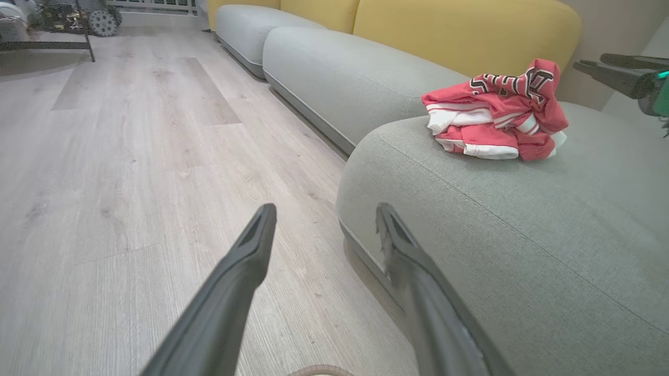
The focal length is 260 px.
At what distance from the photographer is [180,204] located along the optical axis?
0.730 metres

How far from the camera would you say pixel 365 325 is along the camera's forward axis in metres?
0.536

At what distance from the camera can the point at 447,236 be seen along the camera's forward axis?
14.93 inches

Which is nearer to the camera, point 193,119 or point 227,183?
point 227,183

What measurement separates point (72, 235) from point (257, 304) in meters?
0.491

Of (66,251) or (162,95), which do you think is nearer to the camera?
(66,251)

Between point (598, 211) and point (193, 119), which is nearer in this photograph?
point (598, 211)

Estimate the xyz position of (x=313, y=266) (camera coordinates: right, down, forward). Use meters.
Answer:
(-0.047, 0.218, 0.634)

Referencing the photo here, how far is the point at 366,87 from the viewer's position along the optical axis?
0.863 meters

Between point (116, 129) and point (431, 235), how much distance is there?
1.220m

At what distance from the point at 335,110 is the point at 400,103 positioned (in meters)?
0.306

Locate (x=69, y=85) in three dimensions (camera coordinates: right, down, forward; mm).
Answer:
(-1360, -484, 1254)

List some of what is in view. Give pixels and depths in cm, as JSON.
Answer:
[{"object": "seat", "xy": [522, 235], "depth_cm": 32.4}, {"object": "clothing", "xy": [497, 110], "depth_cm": 39.0}, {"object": "floor", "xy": [131, 157], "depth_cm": 86.8}]

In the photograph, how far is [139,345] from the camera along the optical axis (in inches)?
17.31

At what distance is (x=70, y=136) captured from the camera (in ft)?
2.991

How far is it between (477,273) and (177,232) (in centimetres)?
67.4

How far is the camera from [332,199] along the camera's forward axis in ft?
2.794

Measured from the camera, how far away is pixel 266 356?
46.3cm
